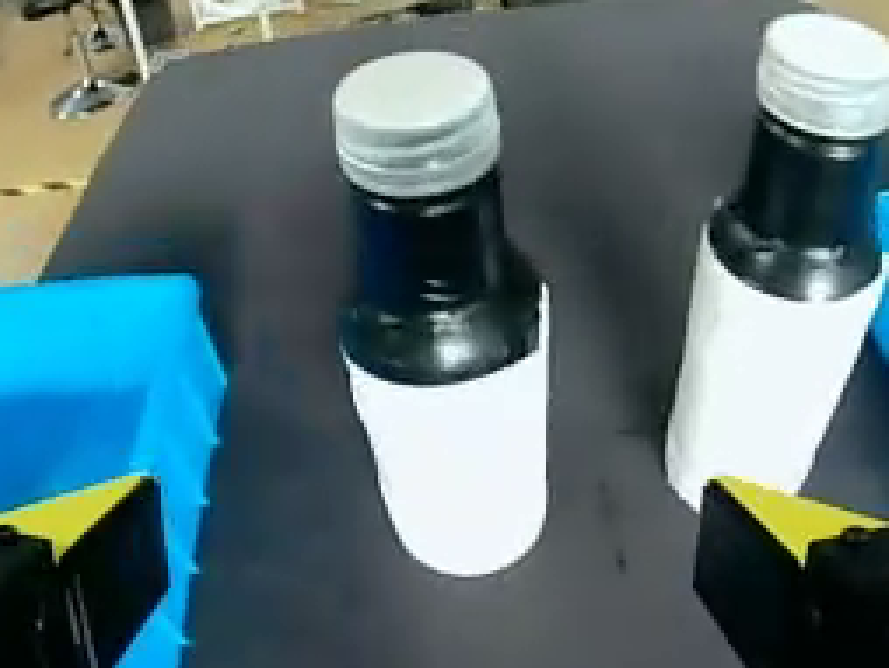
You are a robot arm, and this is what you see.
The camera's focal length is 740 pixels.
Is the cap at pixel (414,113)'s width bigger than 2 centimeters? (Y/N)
Y
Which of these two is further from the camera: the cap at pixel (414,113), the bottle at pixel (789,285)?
the bottle
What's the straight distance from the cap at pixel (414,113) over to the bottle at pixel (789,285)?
4.8 inches
